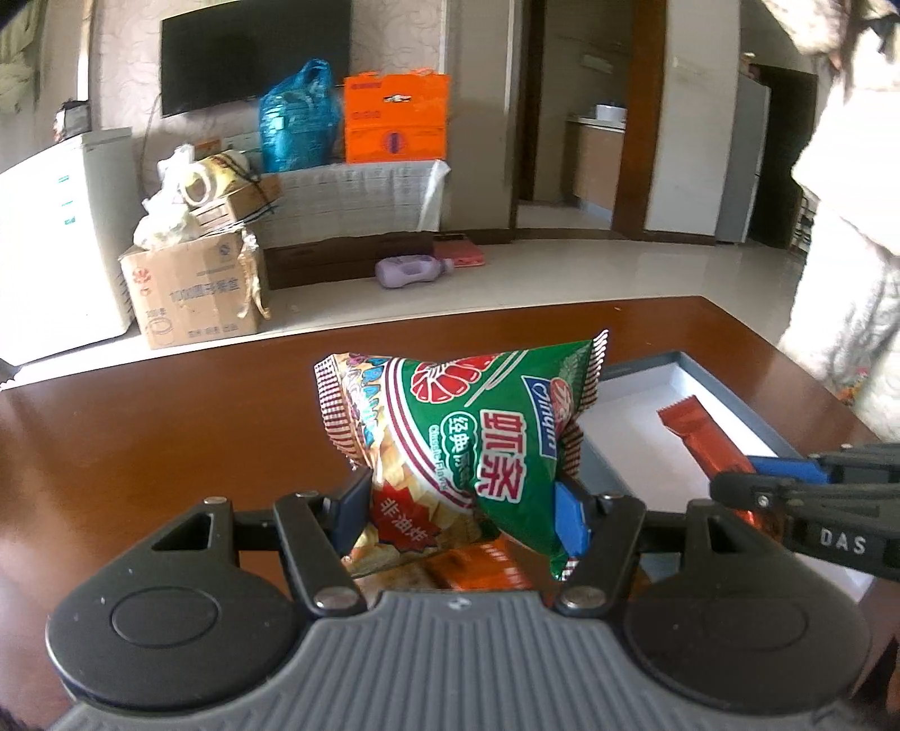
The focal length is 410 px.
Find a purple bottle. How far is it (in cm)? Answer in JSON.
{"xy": [395, 273], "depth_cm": 169.3}
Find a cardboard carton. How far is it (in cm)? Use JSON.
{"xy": [198, 290], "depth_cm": 124.3}
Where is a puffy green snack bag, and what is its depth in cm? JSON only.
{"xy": [460, 442], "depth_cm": 11.8}
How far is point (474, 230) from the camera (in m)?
2.249
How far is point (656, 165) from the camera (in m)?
2.369
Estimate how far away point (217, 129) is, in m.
1.572
